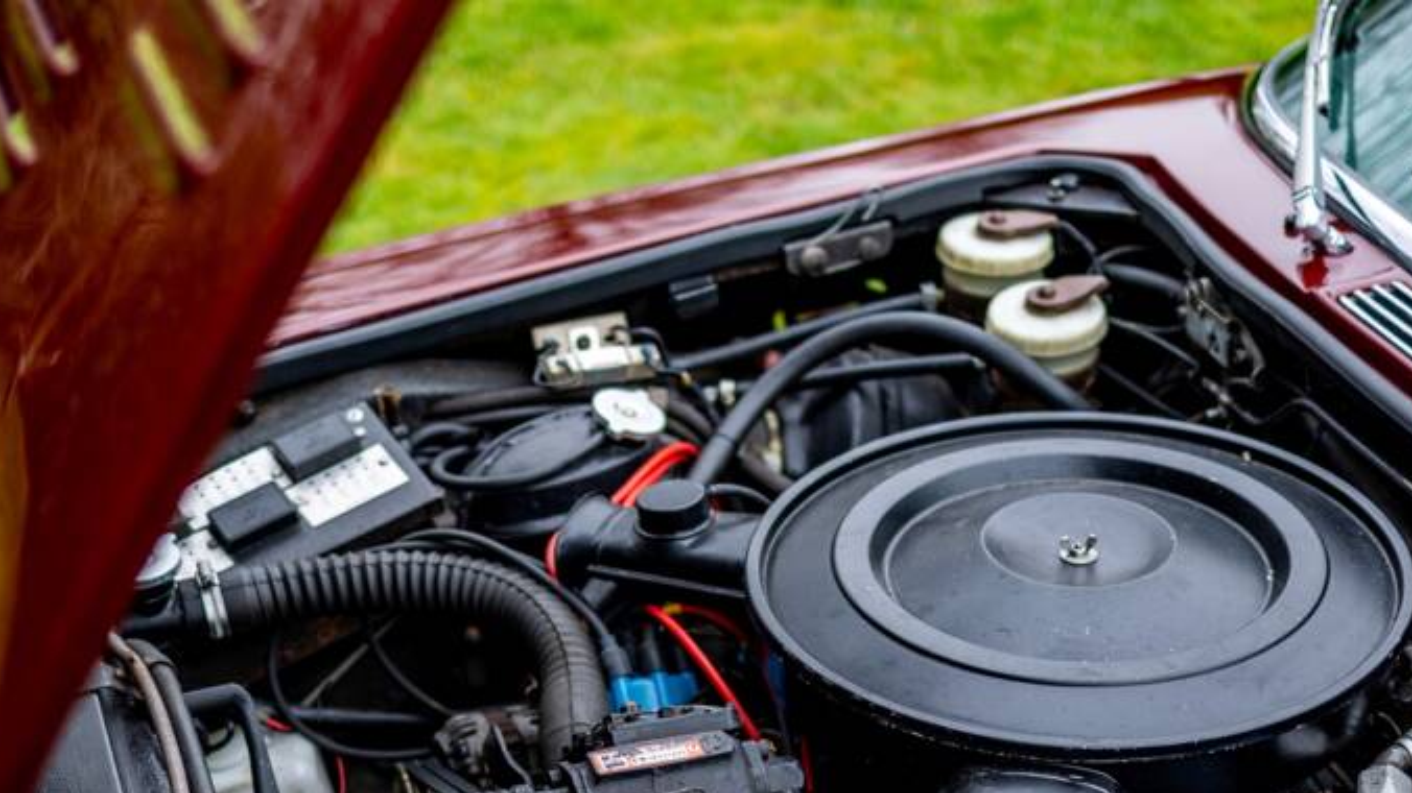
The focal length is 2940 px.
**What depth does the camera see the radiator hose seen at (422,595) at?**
2.08m.

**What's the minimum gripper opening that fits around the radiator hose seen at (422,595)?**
0.04m.

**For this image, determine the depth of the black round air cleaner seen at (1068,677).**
1.80m.

